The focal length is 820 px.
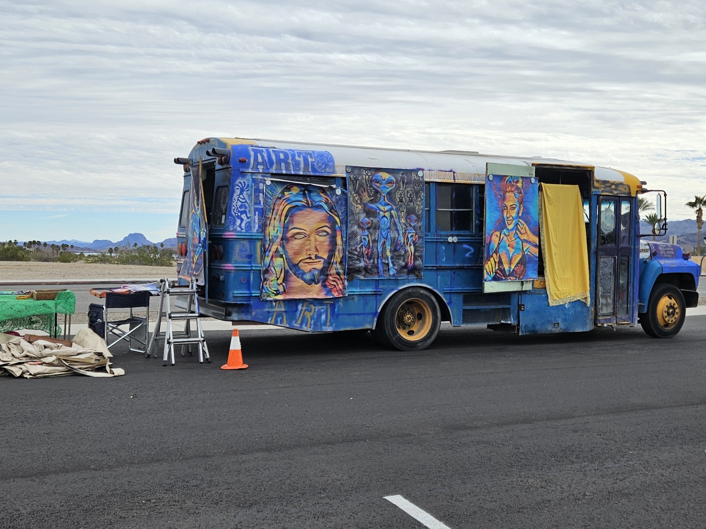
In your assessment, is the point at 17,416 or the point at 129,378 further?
the point at 129,378

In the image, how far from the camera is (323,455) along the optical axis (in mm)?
6337

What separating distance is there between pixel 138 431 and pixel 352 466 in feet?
6.67

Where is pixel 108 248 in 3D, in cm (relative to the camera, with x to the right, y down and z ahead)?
(-1622, -109, 5555)

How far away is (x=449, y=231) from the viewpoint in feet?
39.7

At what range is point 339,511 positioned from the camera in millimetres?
5064

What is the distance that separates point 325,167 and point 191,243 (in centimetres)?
221

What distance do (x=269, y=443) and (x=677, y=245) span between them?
10.8 metres

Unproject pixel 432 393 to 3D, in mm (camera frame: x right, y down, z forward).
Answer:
(854, 1388, 8853)

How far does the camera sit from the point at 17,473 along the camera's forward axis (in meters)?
5.78

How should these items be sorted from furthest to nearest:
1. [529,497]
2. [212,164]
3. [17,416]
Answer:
1. [212,164]
2. [17,416]
3. [529,497]

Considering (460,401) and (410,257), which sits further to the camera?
(410,257)

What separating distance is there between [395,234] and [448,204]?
106 centimetres

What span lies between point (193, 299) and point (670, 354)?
6.94 m

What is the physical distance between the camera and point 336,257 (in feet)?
36.8

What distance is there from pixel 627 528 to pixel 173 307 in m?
8.86

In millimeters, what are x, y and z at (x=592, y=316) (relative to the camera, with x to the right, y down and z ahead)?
(3854, 842, 13126)

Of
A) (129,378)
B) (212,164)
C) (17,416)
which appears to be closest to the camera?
(17,416)

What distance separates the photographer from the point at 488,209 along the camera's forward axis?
12.1 meters

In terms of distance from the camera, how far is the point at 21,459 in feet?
20.1

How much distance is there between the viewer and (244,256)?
10708 mm

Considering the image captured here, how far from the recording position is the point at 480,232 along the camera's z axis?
12.3 metres
